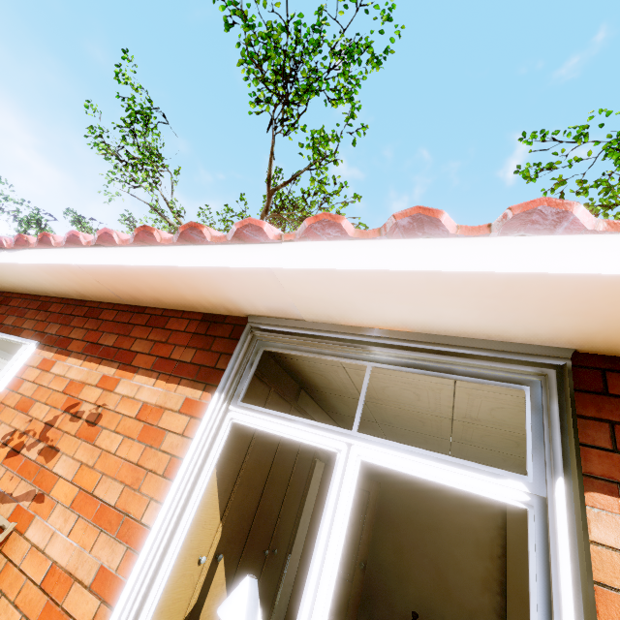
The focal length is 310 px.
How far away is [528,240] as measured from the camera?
4.31 ft

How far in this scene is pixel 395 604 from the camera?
473cm

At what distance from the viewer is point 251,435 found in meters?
2.60

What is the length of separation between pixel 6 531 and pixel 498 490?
2931mm

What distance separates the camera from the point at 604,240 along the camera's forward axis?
1.20m

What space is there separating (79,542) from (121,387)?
1.01m

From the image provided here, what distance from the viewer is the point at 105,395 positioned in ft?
8.33

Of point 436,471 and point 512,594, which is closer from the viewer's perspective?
point 436,471

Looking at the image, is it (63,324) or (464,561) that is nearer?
(63,324)

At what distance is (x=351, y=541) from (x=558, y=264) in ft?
16.5

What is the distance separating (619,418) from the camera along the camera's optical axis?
1378 mm

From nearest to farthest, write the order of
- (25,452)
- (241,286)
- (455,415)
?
(241,286) < (25,452) < (455,415)

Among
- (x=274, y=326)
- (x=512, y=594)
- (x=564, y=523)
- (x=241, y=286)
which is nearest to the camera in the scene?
(x=564, y=523)

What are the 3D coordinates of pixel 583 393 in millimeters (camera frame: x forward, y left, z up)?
(1473, -1300, -398)

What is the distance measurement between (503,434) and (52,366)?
4623 millimetres

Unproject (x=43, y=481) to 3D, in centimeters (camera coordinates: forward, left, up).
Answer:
(226, 194, -125)

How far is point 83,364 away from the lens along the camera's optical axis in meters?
2.86

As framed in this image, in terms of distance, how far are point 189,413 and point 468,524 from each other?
16.9 ft

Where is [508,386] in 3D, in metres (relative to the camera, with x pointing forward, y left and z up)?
(1.63, -1.04, -0.40)

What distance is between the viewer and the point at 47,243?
10.6 feet

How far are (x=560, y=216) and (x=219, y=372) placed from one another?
218 centimetres

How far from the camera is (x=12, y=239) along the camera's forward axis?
11.5 feet

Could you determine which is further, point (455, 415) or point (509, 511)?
point (509, 511)
